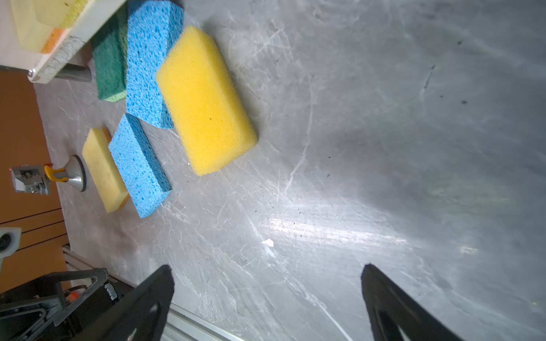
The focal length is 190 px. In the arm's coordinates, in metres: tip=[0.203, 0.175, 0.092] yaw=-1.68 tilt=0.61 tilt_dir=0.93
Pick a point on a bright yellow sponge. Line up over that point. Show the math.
Bright yellow sponge: pixel (213, 124)
Where the gripper would land: (313, 213)
Offset right in the picture ≈ -0.082 m
Offset up in the picture ≈ 0.070 m
Picture right, in the arm's axes = (cos(yaw), sin(yaw)) = (cos(-1.68), sin(-1.68)) = (-0.109, -0.994)
Picture up, in the arm's axes = (-sin(yaw), cos(yaw)) = (0.994, -0.109)
Move = offset right × picture right + offset up × picture up = -0.082 × (-0.109, -0.994) + 0.070 × (0.994, -0.109) = (0.079, 0.074) m
New position = tip + move = (0.203, 0.175) + (0.079, 0.074) = (0.282, 0.249) m
Length of the move = √(0.079² + 0.074²) = 0.108 m
Lined up before the move (within 0.02 m)? 0.108 ≥ 0.02, so no
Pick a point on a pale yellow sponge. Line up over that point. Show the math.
Pale yellow sponge: pixel (97, 157)
Where the gripper would land: (313, 213)
Offset right in the picture ≈ -0.341 m
Offset up in the picture ≈ 0.026 m
Picture right, in the arm's axes = (cos(yaw), sin(yaw)) = (cos(-1.68), sin(-1.68)) = (-0.109, -0.994)
Picture up, in the arm's axes = (-sin(yaw), cos(yaw)) = (0.994, -0.109)
Move = offset right × picture right + offset up × picture up = -0.341 × (-0.109, -0.994) + 0.026 × (0.994, -0.109) = (0.063, 0.336) m
New position = tip + move = (0.203, 0.175) + (0.063, 0.336) = (0.266, 0.511) m
Length of the move = √(0.063² + 0.336²) = 0.342 m
Lined up before the move (within 0.02 m)? 0.342 ≥ 0.02, so no
